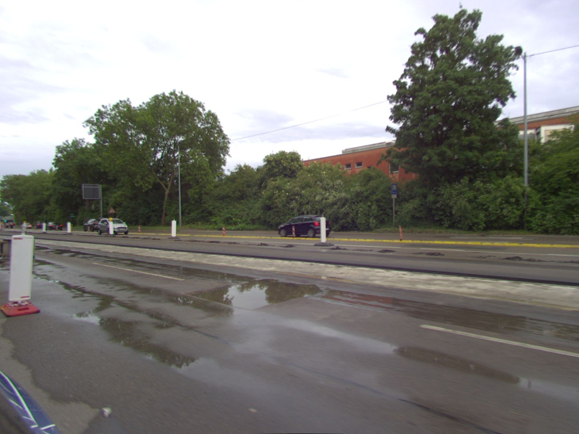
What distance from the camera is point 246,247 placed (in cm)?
1600

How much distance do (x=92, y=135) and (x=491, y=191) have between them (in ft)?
165

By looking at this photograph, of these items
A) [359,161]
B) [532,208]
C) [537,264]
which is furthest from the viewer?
[359,161]

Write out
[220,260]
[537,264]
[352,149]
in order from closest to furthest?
[537,264] < [220,260] < [352,149]

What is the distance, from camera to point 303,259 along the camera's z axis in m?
11.6

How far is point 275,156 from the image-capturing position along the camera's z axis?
1502 inches

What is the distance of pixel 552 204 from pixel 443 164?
6198mm

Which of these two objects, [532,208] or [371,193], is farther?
[371,193]

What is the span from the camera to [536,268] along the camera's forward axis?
8105 millimetres

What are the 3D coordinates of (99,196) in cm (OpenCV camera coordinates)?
(-3200, -339, 6236)

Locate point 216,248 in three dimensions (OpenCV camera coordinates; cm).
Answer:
(-325, 139, 1641)

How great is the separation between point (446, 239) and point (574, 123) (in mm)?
10598

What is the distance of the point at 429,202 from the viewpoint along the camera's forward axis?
23344 mm

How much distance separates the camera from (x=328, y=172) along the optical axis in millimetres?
35737

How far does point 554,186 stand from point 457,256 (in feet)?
40.3

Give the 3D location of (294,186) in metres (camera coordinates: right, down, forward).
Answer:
(0.45, -2.70, 32.58)

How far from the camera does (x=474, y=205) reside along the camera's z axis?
21.1 meters

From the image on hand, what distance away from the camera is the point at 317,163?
37911mm

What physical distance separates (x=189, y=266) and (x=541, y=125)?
25.3 meters

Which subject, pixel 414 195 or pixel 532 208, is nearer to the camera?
pixel 532 208

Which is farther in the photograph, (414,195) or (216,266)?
(414,195)

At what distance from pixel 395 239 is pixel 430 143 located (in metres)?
9.47

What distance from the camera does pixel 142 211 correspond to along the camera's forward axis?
5445cm
